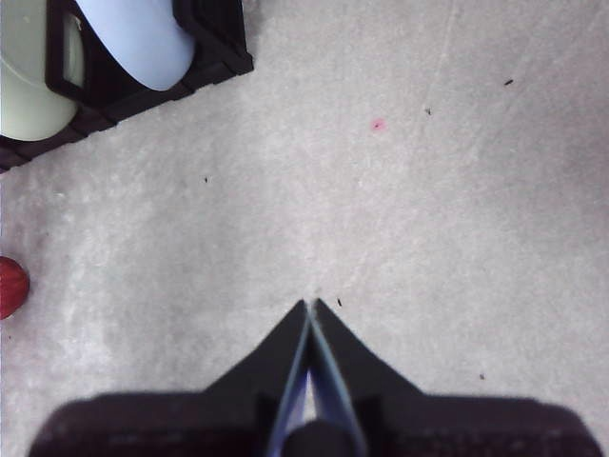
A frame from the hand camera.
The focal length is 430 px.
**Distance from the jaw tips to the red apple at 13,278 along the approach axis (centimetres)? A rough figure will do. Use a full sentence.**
In the gripper's forward direction, the gap from the tips to the red apple at 13,278 measures 28 cm.

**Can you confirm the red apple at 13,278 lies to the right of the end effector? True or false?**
False

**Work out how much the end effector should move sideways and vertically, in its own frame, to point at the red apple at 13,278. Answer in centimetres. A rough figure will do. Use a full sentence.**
The alignment correction needed for the red apple at 13,278 in the gripper's own frame is 31 cm to the left and 14 cm down.

